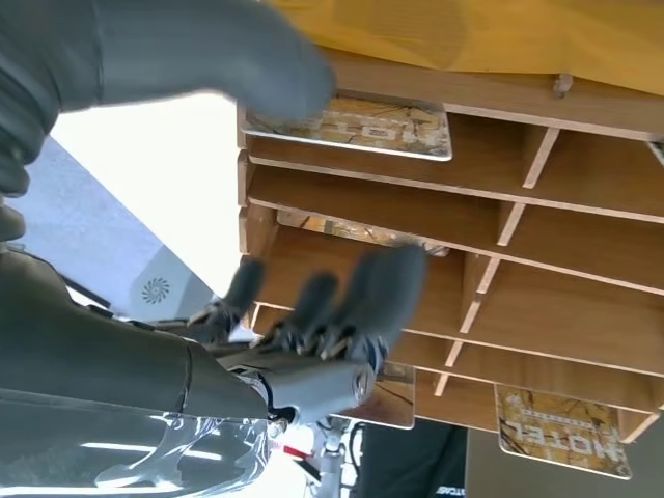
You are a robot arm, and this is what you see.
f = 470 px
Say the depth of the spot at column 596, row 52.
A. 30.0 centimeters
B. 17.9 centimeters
B. 17.9 centimeters
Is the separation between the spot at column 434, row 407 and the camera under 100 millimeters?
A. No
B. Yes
A. No
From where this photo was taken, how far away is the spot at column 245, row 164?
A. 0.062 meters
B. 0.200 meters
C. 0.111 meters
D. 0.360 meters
B. 0.200 meters
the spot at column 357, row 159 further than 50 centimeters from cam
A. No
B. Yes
A. No
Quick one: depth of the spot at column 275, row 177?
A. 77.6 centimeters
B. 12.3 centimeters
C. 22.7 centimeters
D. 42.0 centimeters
C. 22.7 centimeters
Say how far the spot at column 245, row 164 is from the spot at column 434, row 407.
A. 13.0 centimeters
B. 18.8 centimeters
B. 18.8 centimeters
